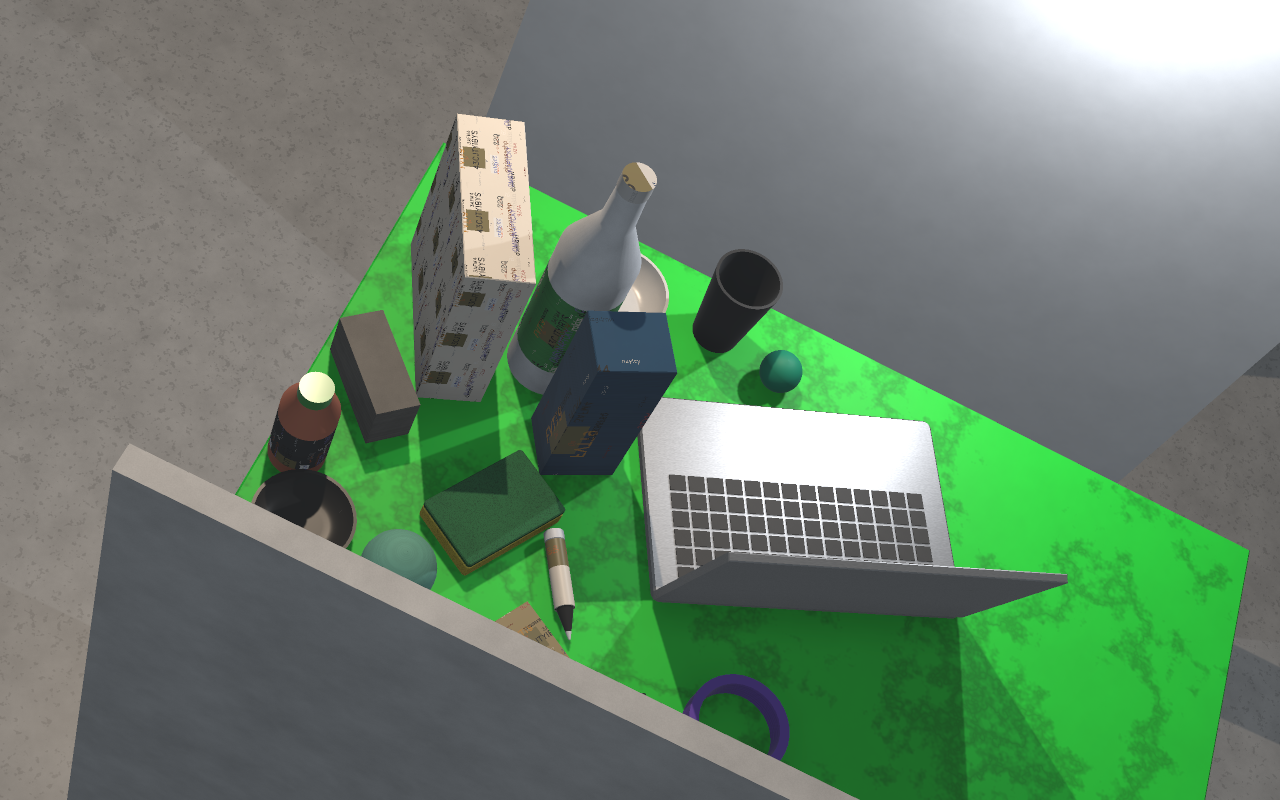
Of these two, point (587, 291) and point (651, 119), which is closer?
point (587, 291)

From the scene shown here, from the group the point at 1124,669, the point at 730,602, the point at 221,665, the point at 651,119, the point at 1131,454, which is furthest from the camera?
the point at 1131,454

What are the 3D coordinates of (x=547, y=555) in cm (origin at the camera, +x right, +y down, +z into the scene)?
(-8.3, 14.0, 162.5)

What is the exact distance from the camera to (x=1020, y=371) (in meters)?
2.31

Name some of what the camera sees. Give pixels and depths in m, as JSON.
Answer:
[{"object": "sponge", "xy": [491, 512], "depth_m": 1.613}, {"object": "ball", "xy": [780, 371], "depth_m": 1.771}]

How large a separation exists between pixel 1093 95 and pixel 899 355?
531 mm

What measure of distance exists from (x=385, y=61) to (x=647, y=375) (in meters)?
1.55

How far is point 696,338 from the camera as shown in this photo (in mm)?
1804

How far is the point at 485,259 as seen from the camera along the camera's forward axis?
1.52 meters

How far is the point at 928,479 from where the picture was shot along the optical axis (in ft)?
5.89

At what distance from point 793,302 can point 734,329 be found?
0.61 metres

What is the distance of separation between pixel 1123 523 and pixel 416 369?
0.74 metres

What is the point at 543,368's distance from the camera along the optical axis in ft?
5.52

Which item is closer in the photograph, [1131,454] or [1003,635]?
[1003,635]

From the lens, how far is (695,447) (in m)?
1.73

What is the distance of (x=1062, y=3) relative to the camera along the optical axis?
1.85 meters

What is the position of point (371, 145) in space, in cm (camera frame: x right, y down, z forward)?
(-42.1, -39.9, 283.7)

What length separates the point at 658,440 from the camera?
1.72 m
